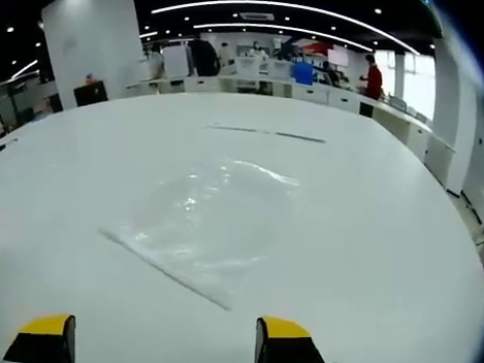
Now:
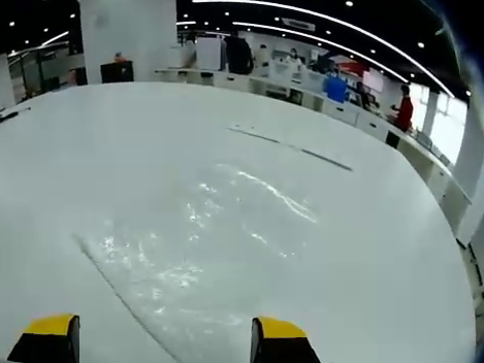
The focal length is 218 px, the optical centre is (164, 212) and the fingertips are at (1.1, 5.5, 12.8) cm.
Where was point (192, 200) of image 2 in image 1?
[187, 191]
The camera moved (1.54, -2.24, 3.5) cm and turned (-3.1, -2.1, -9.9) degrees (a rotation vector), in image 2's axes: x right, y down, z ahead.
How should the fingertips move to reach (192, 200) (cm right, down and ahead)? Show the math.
Match in image 1: (187, 191)
Lens distortion: small
Corrected for the turn = (187, 191) rotated by (3.1, 2.1, 9.9) degrees = (200, 184)
Disparity in y = 184 - 200 = -16 px
Pixels from centre = 184 - 212 = -28 px
Depth = (focal length · move down - pixels from centre · move ahead) / disparity = (218 · (-2.24) - (-28) · 3.5) / (-16) = (-488.32 - (-98)) / (-16) = -390.32 / (-16) = 24.4 cm
Right of the camera = (x - centre x) · depth / focal length = (192 - 164) · 24.4 / 218 = 3.1 cm
Down from the camera = (y - centre y) · depth / focal length = (200 - 212) · 24.4 / 218 = -1.3 cm
Offset = (right, down, depth) - fingertips = (3.1, -1.3, 24.4) - (1.1, 5.5, 12.8) = (2.0, -6.8, 11.6) cm
Between the fingers? no
